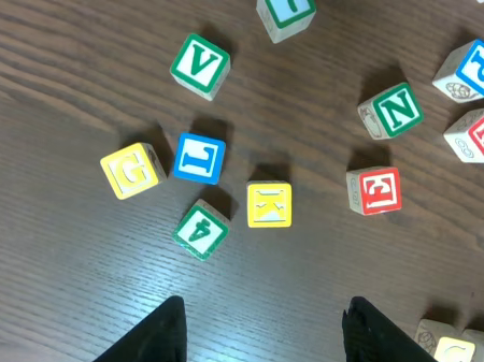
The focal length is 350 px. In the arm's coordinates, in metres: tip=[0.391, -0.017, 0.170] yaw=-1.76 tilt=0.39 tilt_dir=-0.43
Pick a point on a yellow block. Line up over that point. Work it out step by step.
Yellow block: at (268, 193)
Where the gripper would land: (238, 220)
Offset right in the image ≈ 0.019 m
Offset up in the image ≈ 0.023 m
Image right, in the arm's axes = (cos(yaw), sin(yaw)) = (cos(-1.76), sin(-1.76)) = (-0.188, -0.982)
Image up, in the arm's axes = (-sin(yaw), cos(yaw)) = (0.982, -0.188)
Move = offset right * image right + offset up * image up = 0.019 * (-0.188, -0.982) + 0.023 * (0.982, -0.188) = (0.019, -0.023) m
Goal = tip + move = (0.391, -0.017) + (0.019, -0.023) = (0.410, -0.040) m
Distance to move = sqrt(0.019^2 + (-0.023)^2) = 0.030 m
Lined up already (within 0.02 m)? 0.030 >= 0.02, so no
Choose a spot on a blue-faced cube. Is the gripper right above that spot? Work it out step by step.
Blue-faced cube: at (201, 149)
Where the gripper would land: (238, 220)
Offset right in the image ≈ -0.026 m
Offset up in the image ≈ 0.052 m
Image right, in the arm's axes = (cos(yaw), sin(yaw)) = (cos(-1.76), sin(-1.76)) = (-0.188, -0.982)
Image up, in the arm's axes = (-sin(yaw), cos(yaw)) = (0.982, -0.188)
Move = offset right * image right + offset up * image up = -0.026 * (-0.188, -0.982) + 0.052 * (0.982, -0.188) = (0.056, 0.016) m
Goal = tip + move = (0.391, -0.017) + (0.056, 0.016) = (0.447, -0.001) m
Distance to move = sqrt(0.056^2 + 0.016^2) = 0.058 m
Lined up (within 0.02 m)? 0.058 >= 0.02, so no
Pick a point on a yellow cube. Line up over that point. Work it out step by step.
Yellow cube: at (132, 168)
Where the gripper would land: (238, 220)
Offset right in the image ≈ -0.072 m
Offset up in the image ≈ 0.040 m
Image right, in the arm's axes = (cos(yaw), sin(yaw)) = (cos(-1.76), sin(-1.76)) = (-0.188, -0.982)
Image up, in the arm's axes = (-sin(yaw), cos(yaw)) = (0.982, -0.188)
Move = offset right * image right + offset up * image up = -0.072 * (-0.188, -0.982) + 0.040 * (0.982, -0.188) = (0.053, 0.063) m
Goal = tip + move = (0.391, -0.017) + (0.053, 0.063) = (0.444, 0.046) m
Distance to move = sqrt(0.053^2 + 0.063^2) = 0.082 m
Lined up already (within 0.02 m)? 0.082 >= 0.02, so no
